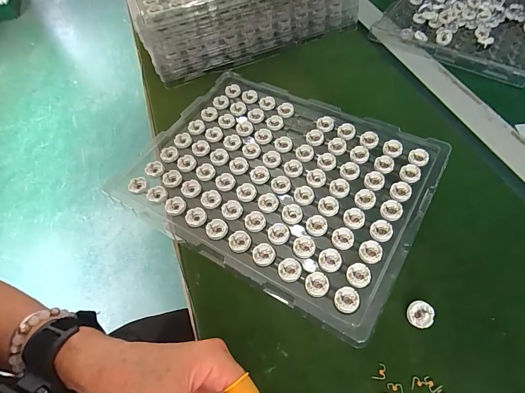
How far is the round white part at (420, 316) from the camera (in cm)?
28.5
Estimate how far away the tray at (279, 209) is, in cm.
38.1
